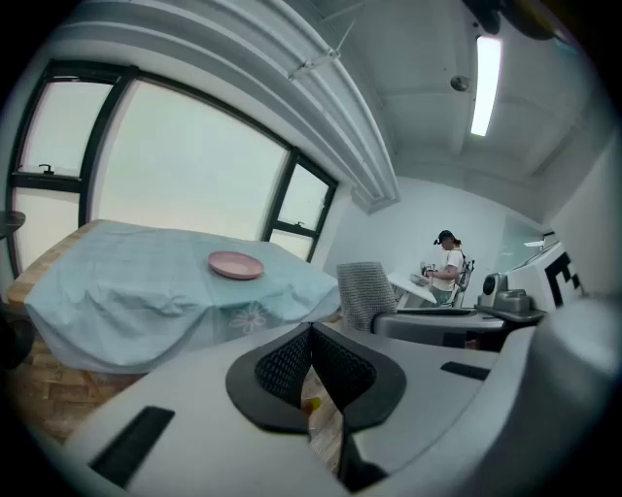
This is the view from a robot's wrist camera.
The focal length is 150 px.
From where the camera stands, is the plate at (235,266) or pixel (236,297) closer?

pixel (236,297)

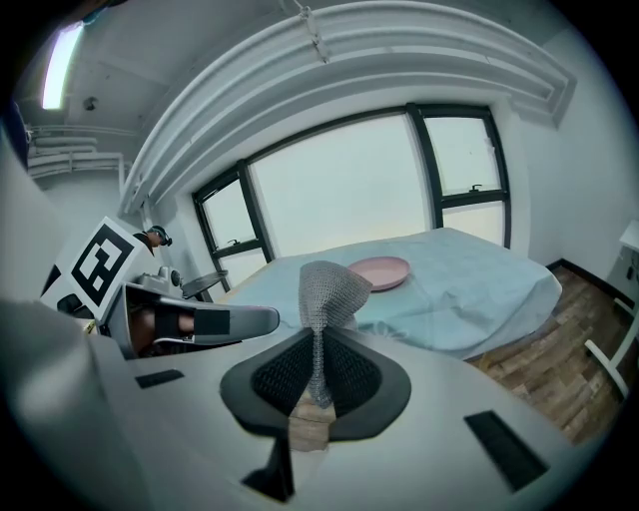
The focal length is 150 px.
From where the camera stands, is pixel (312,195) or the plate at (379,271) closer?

the plate at (379,271)

